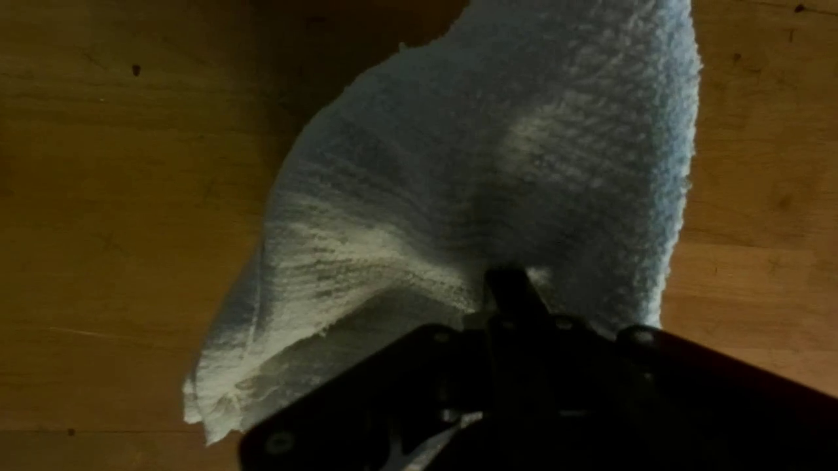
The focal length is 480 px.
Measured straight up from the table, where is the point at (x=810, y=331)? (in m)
It's 0.000 m up.
